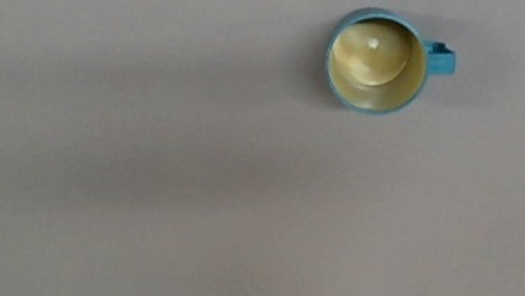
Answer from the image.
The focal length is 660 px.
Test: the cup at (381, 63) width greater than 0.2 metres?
No

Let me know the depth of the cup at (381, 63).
Around 60.5 centimetres.

